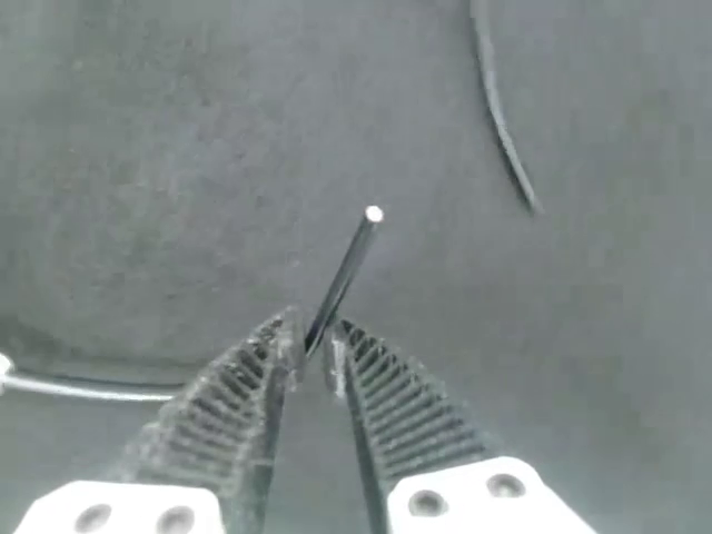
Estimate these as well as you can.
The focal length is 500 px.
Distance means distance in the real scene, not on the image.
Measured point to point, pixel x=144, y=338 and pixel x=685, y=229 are 7.4 inches apart.
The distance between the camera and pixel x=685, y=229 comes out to 7.1 inches.
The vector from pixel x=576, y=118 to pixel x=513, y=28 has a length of 1.4 inches.
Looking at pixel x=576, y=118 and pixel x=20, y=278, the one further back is pixel x=576, y=118.
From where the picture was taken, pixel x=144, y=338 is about 6.0 inches away.
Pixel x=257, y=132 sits 5.8 inches from the camera.
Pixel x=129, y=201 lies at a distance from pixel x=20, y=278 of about 1.5 inches.
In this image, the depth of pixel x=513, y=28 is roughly 6.2 inches.
